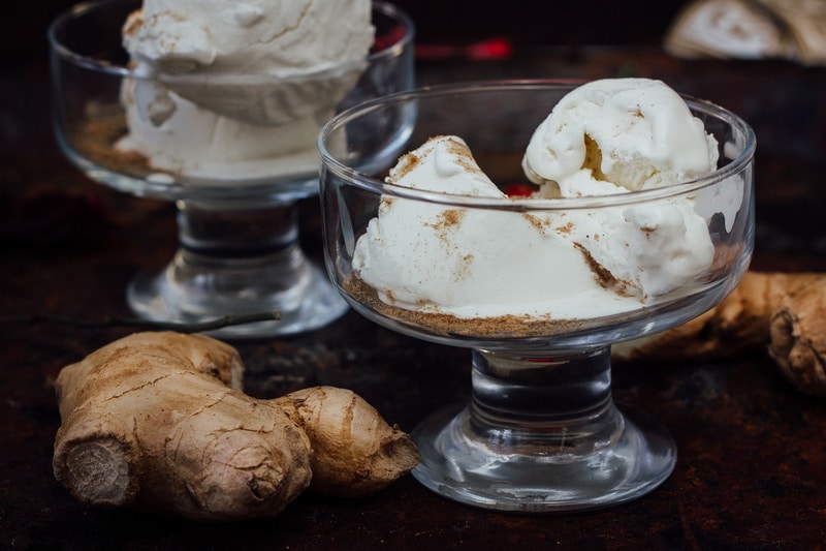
In this image, the depth of the small glass foot @ [541, 439] is roughly 455 millimeters.
The z-distance from the camera to the spot at pixel [757, 401] is 491 millimeters.
Measured from the camera, the farther of the glass bowl rim @ [525, 203] and the spot at pixel [254, 232] is the spot at pixel [254, 232].
The glass dessert bowl @ [523, 354] and the glass bowl rim @ [525, 203] sit about 44 millimeters from each other.
Looking through the camera, the ginger root @ [211, 434] is about 415 millimeters away.
Taking depth into account, the small glass foot @ [541, 439] and the spot at pixel [526, 345] are 41 millimeters apart.
